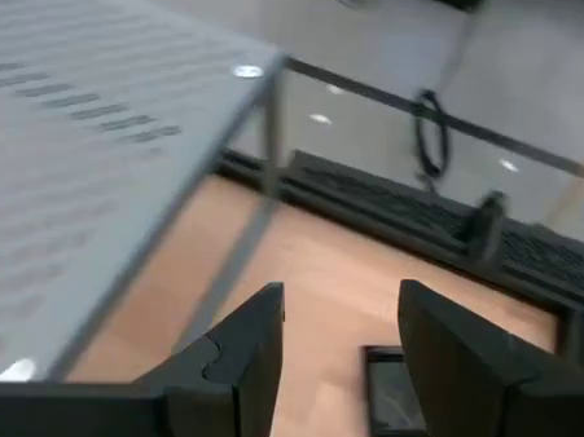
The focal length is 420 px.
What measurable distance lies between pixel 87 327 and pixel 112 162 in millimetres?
74

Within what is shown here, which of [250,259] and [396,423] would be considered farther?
[250,259]

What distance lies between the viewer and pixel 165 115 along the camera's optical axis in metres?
0.206

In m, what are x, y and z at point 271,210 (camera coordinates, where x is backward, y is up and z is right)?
(-0.359, 0.007, -0.018)

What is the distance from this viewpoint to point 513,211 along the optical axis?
142.9cm

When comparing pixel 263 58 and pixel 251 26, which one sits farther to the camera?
pixel 251 26

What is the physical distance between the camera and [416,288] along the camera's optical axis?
3.85 inches

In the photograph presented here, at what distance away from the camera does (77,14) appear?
0.805 feet

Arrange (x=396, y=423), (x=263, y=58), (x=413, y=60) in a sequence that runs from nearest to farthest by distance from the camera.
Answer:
(x=263, y=58) → (x=396, y=423) → (x=413, y=60)

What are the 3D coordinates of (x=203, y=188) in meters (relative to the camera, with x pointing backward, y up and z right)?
(-0.367, 0.026, -0.077)

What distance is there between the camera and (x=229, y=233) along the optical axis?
34.6 centimetres

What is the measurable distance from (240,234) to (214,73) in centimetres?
15.0

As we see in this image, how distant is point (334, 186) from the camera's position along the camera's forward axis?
358mm

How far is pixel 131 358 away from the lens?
0.290m

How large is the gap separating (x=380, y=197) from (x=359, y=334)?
119 mm

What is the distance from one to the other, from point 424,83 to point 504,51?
1.610ft

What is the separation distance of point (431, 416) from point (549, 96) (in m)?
2.058

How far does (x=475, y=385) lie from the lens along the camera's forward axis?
6.7cm

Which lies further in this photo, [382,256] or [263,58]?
[382,256]

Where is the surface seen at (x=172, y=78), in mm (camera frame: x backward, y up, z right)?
(-222, 74, -63)

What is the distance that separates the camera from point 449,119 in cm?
164.0

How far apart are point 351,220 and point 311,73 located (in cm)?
149.7

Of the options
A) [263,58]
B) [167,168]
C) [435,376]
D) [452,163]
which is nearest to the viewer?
[435,376]
